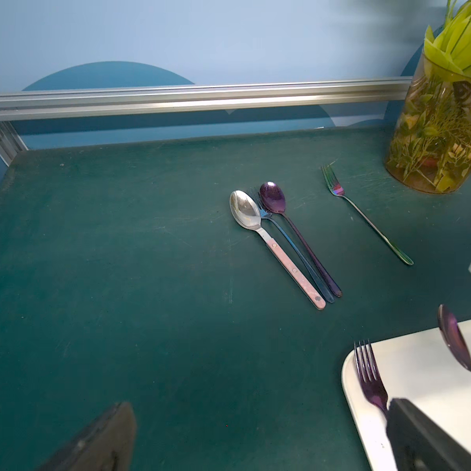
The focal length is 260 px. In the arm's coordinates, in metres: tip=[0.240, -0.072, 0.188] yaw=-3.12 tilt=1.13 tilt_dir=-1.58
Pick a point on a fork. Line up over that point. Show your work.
Fork: pixel (371, 385)
Where the gripper would land: (251, 444)
Offset right in the image ≈ 0.119 m
Offset up in the image ≈ 0.044 m
Image right, in the arm's axes = (cos(yaw), sin(yaw)) = (cos(-3.12), sin(-3.12)) = (-1.000, -0.022)
Image up, in the arm's axes = (-sin(yaw), cos(yaw)) = (0.022, -1.000)
Move = offset right × image right + offset up × image up = 0.119 × (-1.000, -0.022) + 0.044 × (0.022, -1.000) = (-0.118, -0.047) m
Target = tip + move = (0.240, -0.072) + (-0.118, -0.047) = (0.122, -0.119) m
Length of the move = √((-0.118)² + (-0.047)²) = 0.127 m
Lined up before the move (within 0.02 m)? 0.127 ≥ 0.02, so no
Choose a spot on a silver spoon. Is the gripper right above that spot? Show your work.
Silver spoon: pixel (246, 213)
Where the gripper would land: (251, 444)
Offset right in the image ≈ -0.013 m
Offset up in the image ≈ 0.254 m
Image right, in the arm's axes = (cos(yaw), sin(yaw)) = (cos(-3.12), sin(-3.12)) = (-1.000, -0.022)
Image up, in the arm's axes = (-sin(yaw), cos(yaw)) = (0.022, -1.000)
Move = offset right × image right + offset up × image up = -0.013 × (-1.000, -0.022) + 0.254 × (0.022, -1.000) = (0.019, -0.254) m
Target = tip + move = (0.240, -0.072) + (0.019, -0.254) = (0.259, -0.326) m
Length of the move = √(0.019² + (-0.254)²) = 0.255 m
Lined up (within 0.02 m)? 0.255 ≥ 0.02, so no
